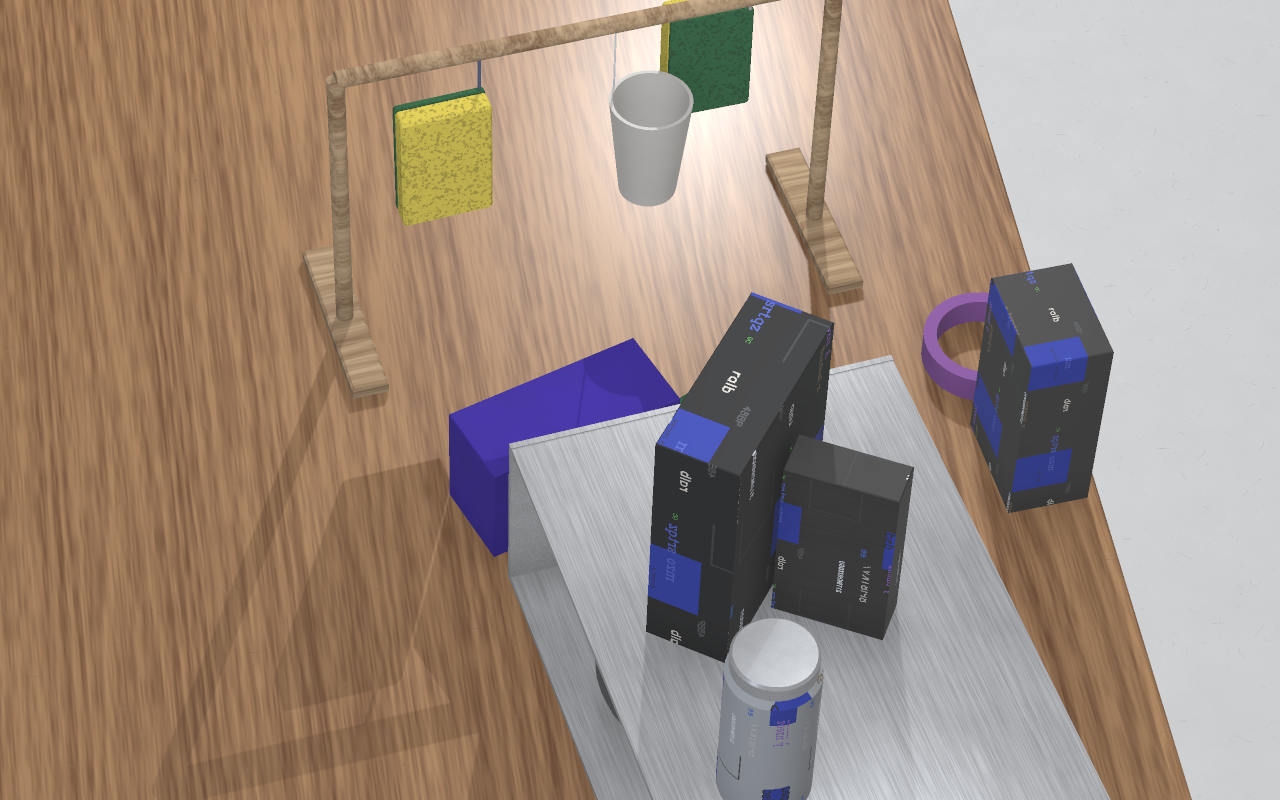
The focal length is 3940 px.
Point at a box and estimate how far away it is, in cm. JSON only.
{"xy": [841, 536], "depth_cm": 274.1}
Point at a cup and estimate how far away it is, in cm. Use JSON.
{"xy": [649, 134], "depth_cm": 306.8}
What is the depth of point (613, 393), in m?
3.037
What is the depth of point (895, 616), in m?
2.826
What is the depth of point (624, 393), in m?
3.037
